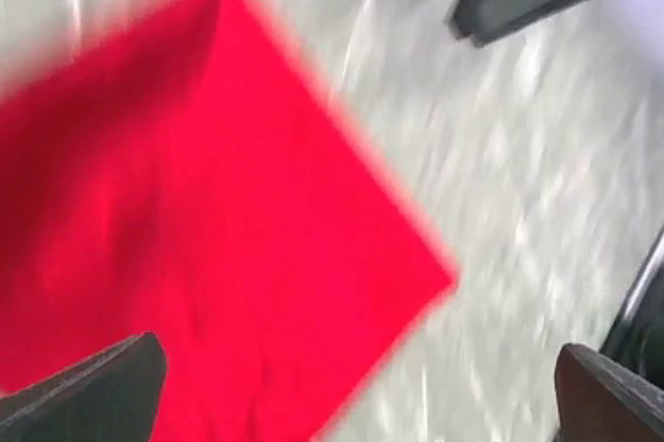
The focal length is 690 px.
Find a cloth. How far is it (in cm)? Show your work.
Position in the image: (166, 186)
Opposite edges: (25, 87), (342, 405)
Apparent span = √((342 - 25)² + (405 - 87)²) = 449 px
Physical span ≈ 22.7 cm
Distance from the camera = focal length × physical span / apparent span = 690 × 22.7 / 449 = 34.9 cm
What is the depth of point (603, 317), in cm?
54.5
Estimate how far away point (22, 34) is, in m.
0.326
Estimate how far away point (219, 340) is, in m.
0.355
